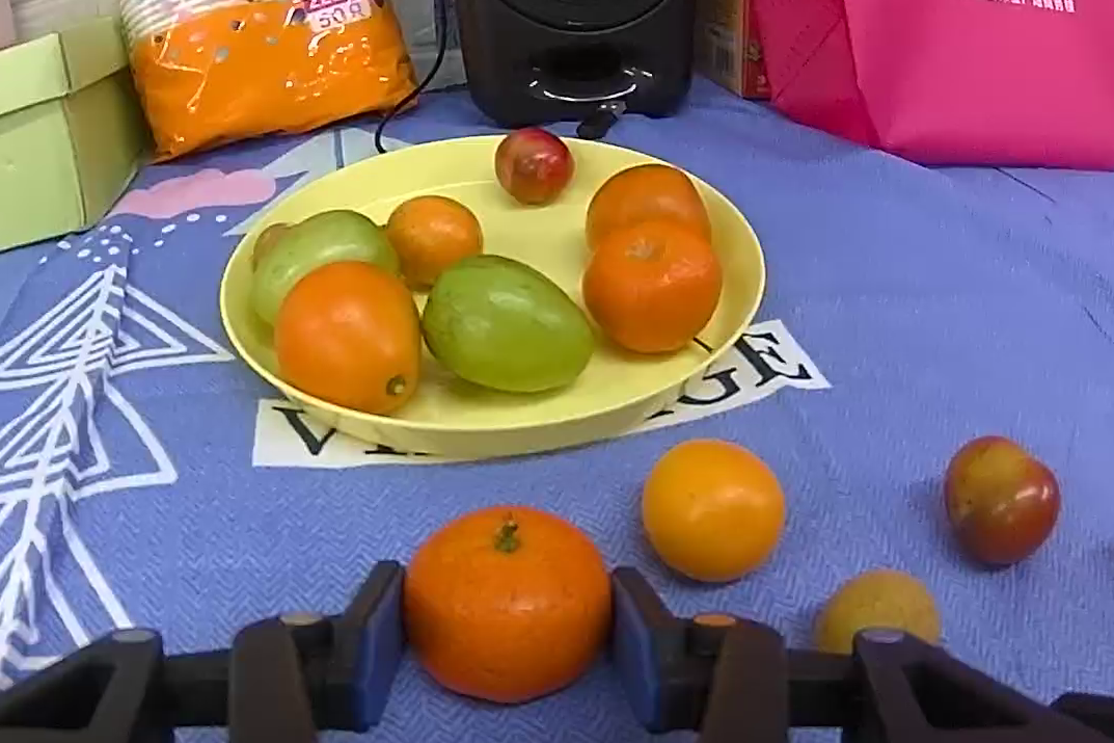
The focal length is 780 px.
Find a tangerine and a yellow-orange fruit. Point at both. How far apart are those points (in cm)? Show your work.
Tangerine: pixel (507, 603), depth ≈ 13.2 cm
Yellow-orange fruit: pixel (712, 509), depth ≈ 16.0 cm
Difference in the image plane ≈ 4.6 cm
Depth difference = 16.0 - 13.2 = 2.8 cm
Total distance = √(difference in the image plane² + depth difference²) = √(4.6² + 2.8²) = 5.4 cm
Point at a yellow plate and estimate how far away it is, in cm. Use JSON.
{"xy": [738, 255], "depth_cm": 25.2}
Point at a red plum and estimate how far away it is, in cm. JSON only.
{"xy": [1000, 501], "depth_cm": 15.3}
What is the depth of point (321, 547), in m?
0.177
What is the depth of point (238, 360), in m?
0.237
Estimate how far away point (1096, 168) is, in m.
0.363
